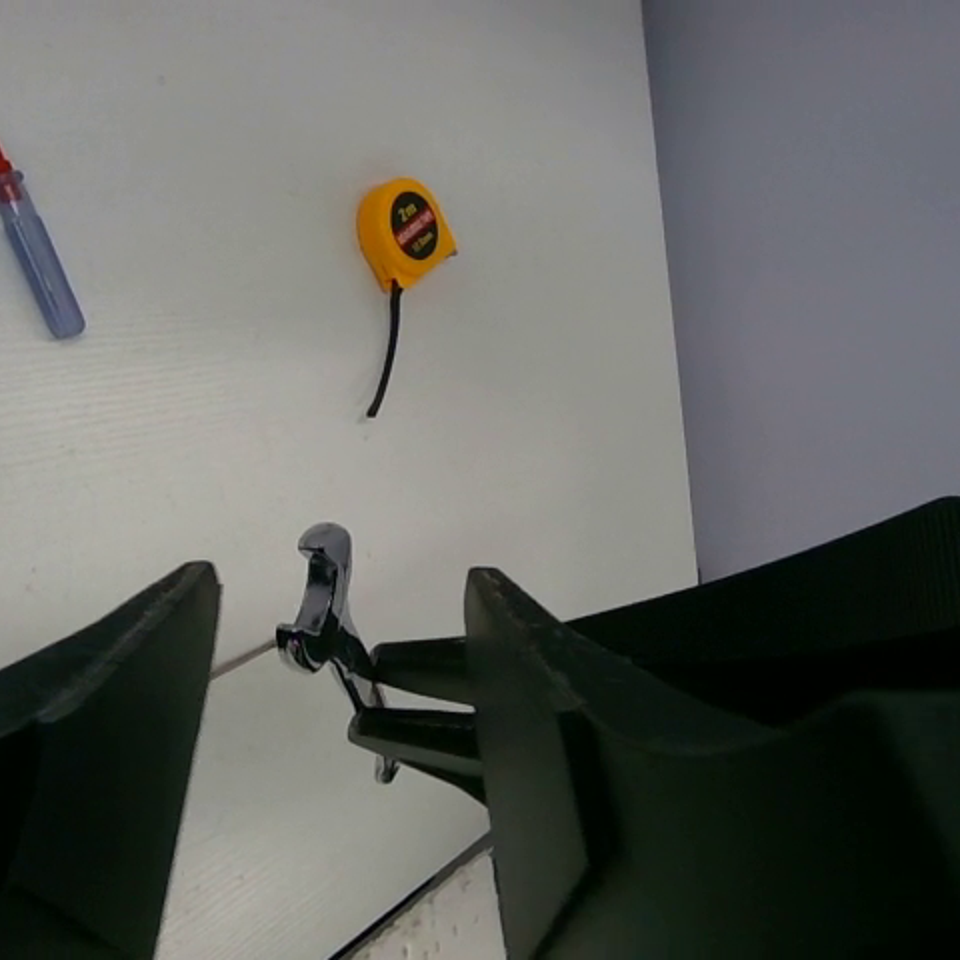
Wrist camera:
- In a vertically flipped version of this photo, is the blue-handled screwdriver near <21, 219> on the left or right?
= left
- Tallying items from right to left across the image, does the blue-handled screwdriver near <21, 219> get tallied before the yellow tape measure near <403, 219>?
= no
